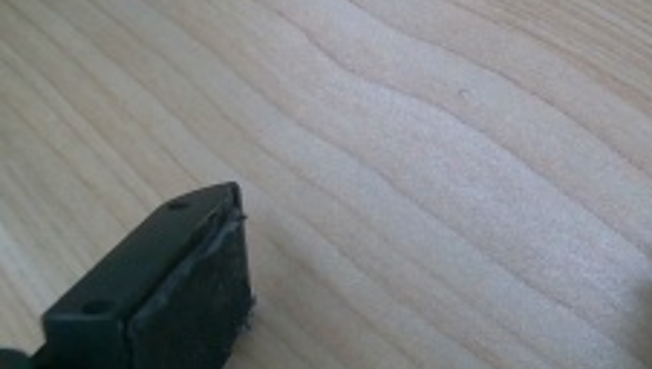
Identify whichever of the surface at <139, 332> and the surface at <327, 335> lies farther from the camera.
=> surface at <327, 335>
I want to know how far the surface at <535, 44> is from the camera. Answer in inches.
=> 4.9
If you stretched a string from the surface at <471, 358> straight to the surface at <139, 332>, how long would it be? Answer in inches.
=> 2.1
Figure out whether the surface at <471, 358> or the surface at <70, 191> is nearer the camera.
=> surface at <471, 358>
What's the depth to the surface at <621, 18>? Answer in inches.
=> 4.9
